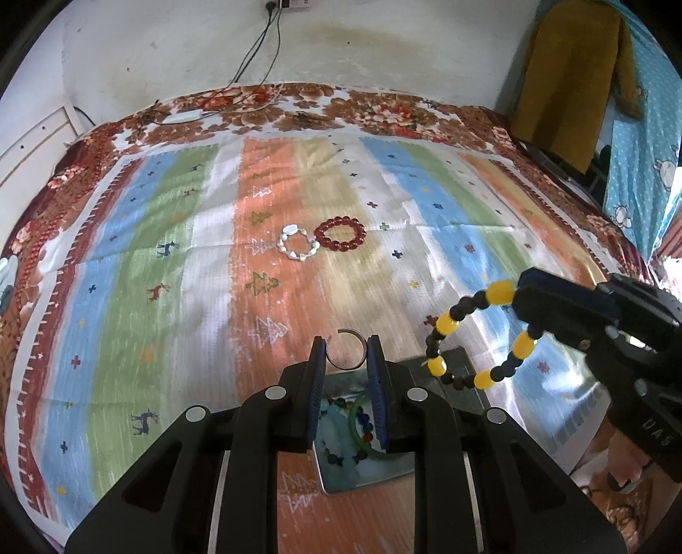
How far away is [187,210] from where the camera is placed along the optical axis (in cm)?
37.5

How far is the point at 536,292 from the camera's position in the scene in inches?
3.51

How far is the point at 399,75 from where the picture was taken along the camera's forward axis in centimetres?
83.9

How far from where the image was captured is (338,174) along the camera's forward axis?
0.50 metres

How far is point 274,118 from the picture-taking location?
2.226 ft

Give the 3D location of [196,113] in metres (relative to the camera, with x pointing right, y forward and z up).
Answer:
(-0.508, 0.648, 0.569)

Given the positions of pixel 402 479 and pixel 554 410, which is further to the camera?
pixel 554 410

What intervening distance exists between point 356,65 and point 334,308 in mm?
1009

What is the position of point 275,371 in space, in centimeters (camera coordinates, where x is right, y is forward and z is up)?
(-6.9, 24.1, -8.9)

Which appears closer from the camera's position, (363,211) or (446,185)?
(363,211)

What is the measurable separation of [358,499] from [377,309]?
0.21 meters

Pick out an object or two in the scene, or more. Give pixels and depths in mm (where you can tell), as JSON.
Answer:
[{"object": "white bead bracelet", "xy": [299, 244]}, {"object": "thin open metal ring", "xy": [346, 365]}, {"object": "red bead bracelet", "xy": [341, 233]}, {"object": "metal box", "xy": [384, 473], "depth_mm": 187}, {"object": "green bangle", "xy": [362, 431]}]

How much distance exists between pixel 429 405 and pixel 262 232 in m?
0.35

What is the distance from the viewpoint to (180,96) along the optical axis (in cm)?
66.3

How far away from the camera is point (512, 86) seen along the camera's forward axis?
0.89m

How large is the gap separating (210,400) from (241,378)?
39mm

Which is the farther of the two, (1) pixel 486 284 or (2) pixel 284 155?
(2) pixel 284 155

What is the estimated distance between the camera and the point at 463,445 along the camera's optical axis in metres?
0.06
